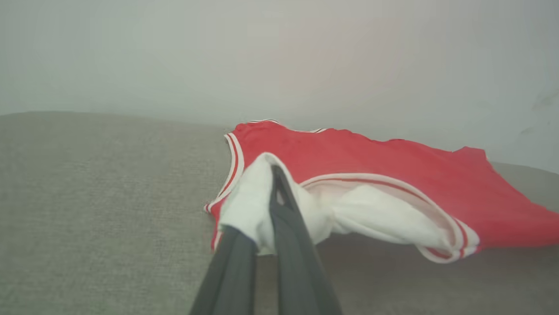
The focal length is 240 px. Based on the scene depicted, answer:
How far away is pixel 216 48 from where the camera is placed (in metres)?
0.465

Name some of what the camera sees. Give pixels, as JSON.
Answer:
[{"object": "sleeve", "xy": [252, 202]}]

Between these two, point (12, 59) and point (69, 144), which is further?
point (12, 59)

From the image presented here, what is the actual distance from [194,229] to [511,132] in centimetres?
79.7

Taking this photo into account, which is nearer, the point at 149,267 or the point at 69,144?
the point at 149,267

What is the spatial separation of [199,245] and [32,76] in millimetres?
597

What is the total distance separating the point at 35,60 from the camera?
0.465 meters

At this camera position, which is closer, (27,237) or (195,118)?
(27,237)

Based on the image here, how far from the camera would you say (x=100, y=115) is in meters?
0.344

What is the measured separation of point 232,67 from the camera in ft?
1.594

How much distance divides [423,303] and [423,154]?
255 millimetres

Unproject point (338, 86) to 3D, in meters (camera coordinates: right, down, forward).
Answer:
(0.125, -0.154, 0.518)

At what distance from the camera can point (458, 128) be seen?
0.595 meters

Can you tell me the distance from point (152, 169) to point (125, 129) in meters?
0.105

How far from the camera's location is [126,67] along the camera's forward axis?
481 millimetres

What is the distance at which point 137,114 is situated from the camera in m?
0.541

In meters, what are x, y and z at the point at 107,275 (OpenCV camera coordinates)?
(-0.124, 0.085, 0.168)

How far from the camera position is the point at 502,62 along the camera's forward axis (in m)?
0.500
